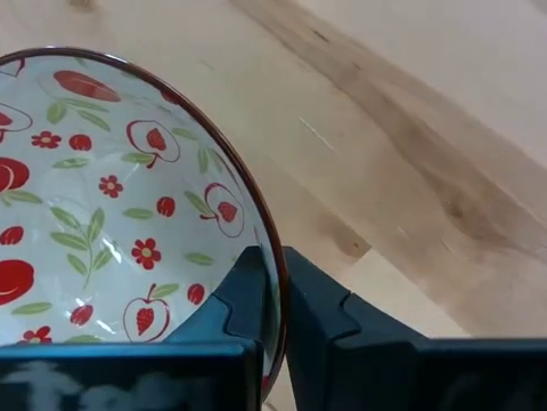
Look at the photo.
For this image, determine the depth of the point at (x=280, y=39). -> 13.2 cm
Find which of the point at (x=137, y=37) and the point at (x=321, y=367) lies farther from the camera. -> the point at (x=137, y=37)
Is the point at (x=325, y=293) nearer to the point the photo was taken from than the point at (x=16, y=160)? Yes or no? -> yes
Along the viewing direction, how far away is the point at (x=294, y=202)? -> 14.5 cm
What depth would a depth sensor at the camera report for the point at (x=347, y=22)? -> 12.7 cm
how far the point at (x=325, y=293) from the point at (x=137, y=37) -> 12.5 cm
